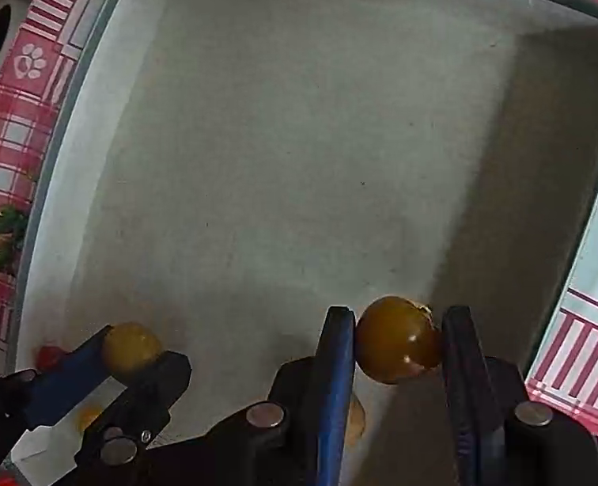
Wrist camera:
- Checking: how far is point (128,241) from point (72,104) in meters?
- 0.068 m.
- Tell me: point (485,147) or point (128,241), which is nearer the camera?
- Point (485,147).
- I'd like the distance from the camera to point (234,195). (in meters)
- 0.190 m.
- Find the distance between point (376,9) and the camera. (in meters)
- 0.164 m.
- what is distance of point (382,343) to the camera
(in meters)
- 0.117 m.
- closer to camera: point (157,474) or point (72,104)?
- Point (157,474).
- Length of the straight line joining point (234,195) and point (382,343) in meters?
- 0.096 m.
